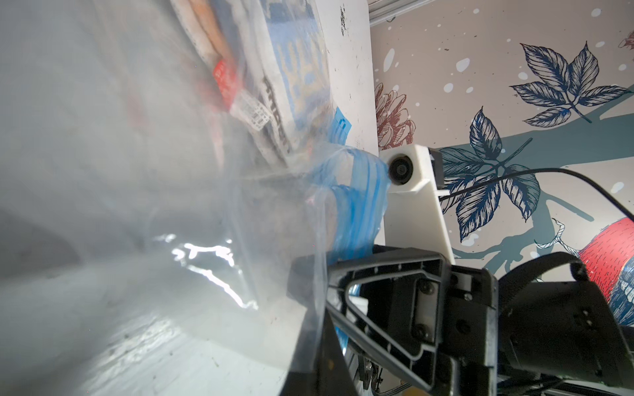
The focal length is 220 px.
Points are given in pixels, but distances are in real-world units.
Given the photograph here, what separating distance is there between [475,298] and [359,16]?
0.615 metres

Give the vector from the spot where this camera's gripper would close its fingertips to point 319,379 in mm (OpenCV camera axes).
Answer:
(1, -1, -33)

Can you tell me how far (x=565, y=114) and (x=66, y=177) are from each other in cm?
79.8

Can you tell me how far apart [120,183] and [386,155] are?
6.25 inches

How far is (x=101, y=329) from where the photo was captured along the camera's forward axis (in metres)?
0.080

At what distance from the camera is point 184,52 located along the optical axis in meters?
0.104

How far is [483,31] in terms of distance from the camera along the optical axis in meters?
0.582

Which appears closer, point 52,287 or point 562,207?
point 52,287

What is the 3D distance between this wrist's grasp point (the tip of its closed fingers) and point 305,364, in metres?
0.029

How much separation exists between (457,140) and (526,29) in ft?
0.917

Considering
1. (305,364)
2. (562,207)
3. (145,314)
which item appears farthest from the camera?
(562,207)

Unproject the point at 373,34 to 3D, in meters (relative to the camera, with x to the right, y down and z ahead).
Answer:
(0.188, -0.484, 0.721)

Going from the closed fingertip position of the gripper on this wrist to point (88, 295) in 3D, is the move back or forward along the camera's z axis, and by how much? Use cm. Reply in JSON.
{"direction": "back", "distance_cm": 1.8}

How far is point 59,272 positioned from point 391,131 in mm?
733

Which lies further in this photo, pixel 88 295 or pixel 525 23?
pixel 525 23

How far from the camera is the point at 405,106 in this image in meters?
0.675

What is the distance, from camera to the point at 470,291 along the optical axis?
131mm

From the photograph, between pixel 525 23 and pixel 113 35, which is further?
pixel 525 23

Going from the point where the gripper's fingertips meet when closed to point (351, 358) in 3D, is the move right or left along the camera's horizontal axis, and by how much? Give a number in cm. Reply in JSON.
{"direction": "right", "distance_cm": 5.1}

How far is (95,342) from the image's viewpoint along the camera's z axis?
0.078m

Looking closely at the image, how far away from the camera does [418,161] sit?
155 mm

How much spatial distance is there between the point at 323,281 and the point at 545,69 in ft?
2.464

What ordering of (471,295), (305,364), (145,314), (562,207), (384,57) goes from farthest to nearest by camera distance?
(384,57) > (562,207) > (471,295) > (145,314) > (305,364)

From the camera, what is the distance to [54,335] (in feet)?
0.229

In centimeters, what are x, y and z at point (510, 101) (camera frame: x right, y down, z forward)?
(48.6, -21.3, 55.2)

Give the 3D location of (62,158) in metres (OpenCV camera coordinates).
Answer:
(-0.081, -0.011, 0.072)

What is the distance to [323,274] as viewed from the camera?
0.102 m
